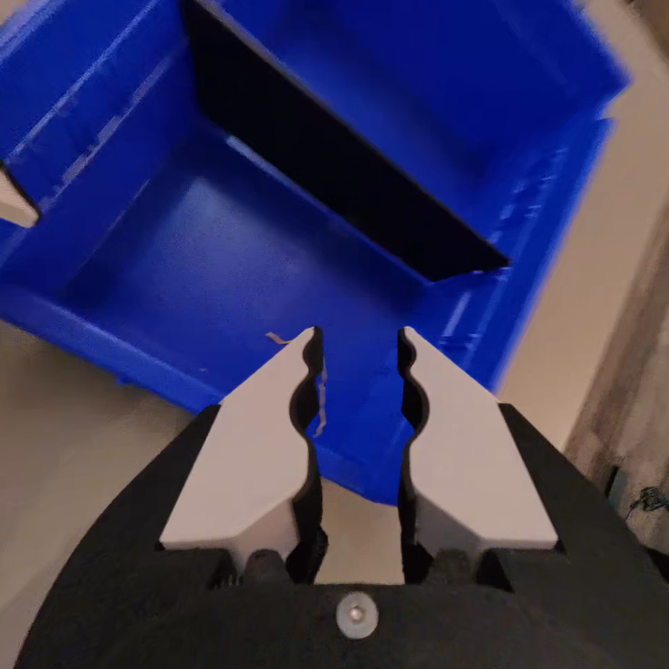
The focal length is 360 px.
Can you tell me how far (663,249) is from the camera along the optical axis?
147.3cm

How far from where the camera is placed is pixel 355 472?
0.192 m

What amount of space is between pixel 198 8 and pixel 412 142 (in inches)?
6.60

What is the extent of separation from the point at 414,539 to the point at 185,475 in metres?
0.050

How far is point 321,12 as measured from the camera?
0.268 metres

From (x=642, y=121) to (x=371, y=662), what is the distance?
0.539 m

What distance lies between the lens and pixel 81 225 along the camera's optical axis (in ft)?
0.622

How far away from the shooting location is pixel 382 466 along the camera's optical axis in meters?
0.191

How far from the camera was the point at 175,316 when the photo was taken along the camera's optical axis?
220mm

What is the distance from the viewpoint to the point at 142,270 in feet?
0.715

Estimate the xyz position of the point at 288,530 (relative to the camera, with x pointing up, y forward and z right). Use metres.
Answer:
(-0.039, 0.068, -0.009)

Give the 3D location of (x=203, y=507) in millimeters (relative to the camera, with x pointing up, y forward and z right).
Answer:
(-33, 67, -24)

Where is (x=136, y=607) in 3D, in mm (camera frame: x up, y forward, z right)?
(-41, 52, -29)

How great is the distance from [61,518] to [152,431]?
0.198 feet

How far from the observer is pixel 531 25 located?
0.219m

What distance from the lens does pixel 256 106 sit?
199mm

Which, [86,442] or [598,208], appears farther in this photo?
[598,208]

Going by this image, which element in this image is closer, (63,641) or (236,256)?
(63,641)

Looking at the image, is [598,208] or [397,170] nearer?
[397,170]

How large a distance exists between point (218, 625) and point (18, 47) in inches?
6.57

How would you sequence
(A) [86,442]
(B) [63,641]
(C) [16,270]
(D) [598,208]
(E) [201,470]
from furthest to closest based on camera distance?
1. (D) [598,208]
2. (A) [86,442]
3. (C) [16,270]
4. (E) [201,470]
5. (B) [63,641]

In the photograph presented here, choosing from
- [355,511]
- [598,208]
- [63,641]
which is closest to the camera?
[63,641]
